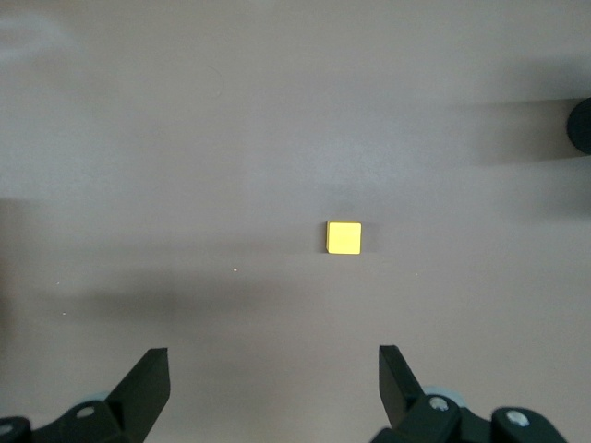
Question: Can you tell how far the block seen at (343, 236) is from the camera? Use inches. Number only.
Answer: 22

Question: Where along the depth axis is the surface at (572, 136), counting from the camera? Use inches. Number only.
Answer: 23

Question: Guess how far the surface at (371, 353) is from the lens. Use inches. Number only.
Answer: 25

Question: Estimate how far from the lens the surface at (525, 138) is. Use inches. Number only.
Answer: 23

